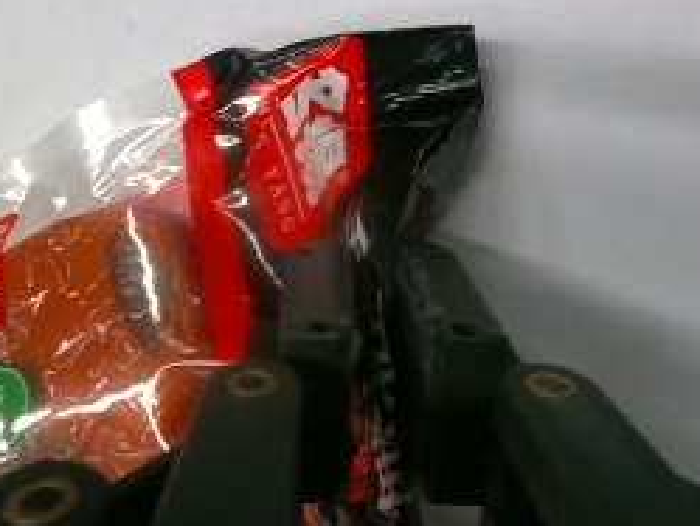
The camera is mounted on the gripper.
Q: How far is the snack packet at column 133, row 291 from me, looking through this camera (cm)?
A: 9.1 centimeters
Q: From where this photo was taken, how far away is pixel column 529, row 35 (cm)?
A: 12.5 centimeters
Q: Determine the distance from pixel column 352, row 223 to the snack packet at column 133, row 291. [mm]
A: 36 millimeters
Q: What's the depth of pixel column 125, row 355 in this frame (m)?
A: 0.089 meters
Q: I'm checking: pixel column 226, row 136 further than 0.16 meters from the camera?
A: no
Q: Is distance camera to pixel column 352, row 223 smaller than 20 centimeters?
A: yes
